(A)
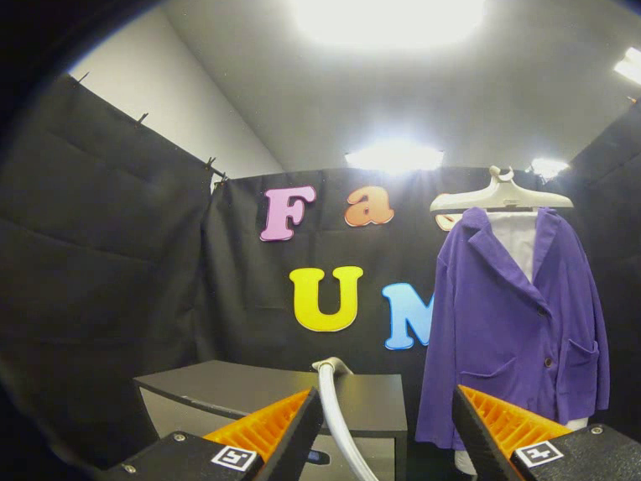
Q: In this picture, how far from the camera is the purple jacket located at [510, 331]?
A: approximately 16.7 in
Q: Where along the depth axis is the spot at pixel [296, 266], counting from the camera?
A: approximately 48.7 in
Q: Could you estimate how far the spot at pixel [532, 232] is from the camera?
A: approximately 19.4 in
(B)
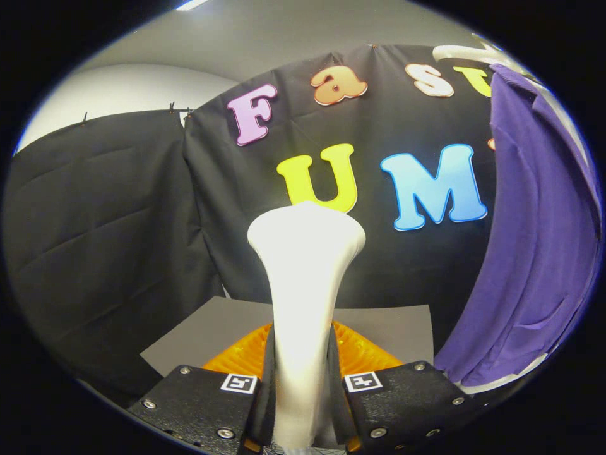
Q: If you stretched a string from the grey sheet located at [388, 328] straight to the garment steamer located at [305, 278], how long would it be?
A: approximately 10.2 in
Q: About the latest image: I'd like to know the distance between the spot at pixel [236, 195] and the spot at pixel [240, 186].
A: approximately 2.1 in
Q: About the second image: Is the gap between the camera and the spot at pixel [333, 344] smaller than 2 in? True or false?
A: false
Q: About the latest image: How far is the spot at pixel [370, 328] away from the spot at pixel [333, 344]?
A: approximately 9.6 in
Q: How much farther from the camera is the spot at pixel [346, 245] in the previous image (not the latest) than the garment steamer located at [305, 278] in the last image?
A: 44.0 in
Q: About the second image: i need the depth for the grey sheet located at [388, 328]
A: approximately 11.0 in
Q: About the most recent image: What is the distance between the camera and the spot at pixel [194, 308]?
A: approximately 33.9 in
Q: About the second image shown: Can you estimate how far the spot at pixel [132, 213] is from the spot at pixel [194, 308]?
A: approximately 24.0 in
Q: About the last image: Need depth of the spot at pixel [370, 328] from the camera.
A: approximately 11.6 in
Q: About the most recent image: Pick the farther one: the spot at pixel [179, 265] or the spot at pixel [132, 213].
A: the spot at pixel [179, 265]
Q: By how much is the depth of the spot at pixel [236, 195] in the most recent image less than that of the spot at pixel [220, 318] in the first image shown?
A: 9.1 in
